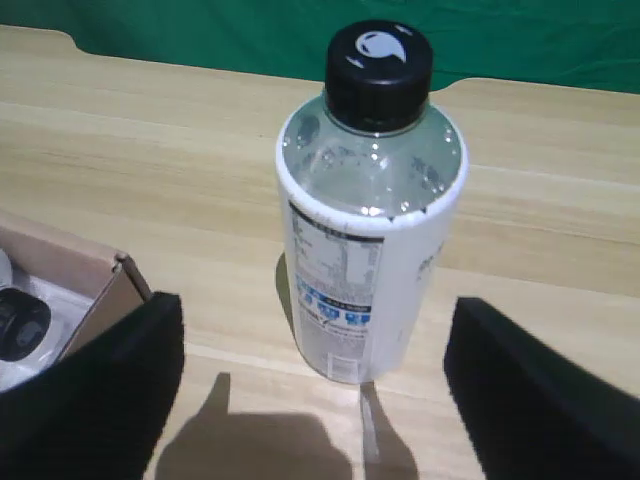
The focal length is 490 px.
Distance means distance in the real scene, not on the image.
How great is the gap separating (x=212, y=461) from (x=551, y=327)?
0.650 ft

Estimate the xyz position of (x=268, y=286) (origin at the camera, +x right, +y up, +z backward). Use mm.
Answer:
(-30, -40, -302)

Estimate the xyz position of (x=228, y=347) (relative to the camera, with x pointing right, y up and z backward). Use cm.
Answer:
(-5.1, -7.2, -28.0)

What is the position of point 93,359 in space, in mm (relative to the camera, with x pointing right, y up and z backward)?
(-39, -24, -86)

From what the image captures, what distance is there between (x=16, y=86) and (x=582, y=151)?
45.6 cm

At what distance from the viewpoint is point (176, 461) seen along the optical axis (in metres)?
0.25

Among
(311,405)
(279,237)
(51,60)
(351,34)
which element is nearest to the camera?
(351,34)

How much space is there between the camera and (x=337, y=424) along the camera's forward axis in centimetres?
25.4

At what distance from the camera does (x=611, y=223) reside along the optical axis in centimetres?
32.5

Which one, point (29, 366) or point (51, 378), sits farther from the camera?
point (29, 366)

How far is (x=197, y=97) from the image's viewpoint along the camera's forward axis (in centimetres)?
40.6

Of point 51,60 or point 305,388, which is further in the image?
point 51,60

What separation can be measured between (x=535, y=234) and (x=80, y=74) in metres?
0.39

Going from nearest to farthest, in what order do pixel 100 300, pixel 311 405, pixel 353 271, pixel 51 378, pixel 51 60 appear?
pixel 51 378
pixel 353 271
pixel 100 300
pixel 311 405
pixel 51 60

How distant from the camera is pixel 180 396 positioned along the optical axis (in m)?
0.26

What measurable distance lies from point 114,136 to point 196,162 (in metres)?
0.07

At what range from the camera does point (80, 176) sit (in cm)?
35.8

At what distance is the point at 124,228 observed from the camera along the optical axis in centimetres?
33.0

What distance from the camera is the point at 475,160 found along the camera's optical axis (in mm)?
359

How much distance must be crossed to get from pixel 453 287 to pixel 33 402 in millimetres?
259

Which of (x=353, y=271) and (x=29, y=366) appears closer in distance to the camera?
(x=353, y=271)

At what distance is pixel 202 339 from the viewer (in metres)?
0.28

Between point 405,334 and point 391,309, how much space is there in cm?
4.5
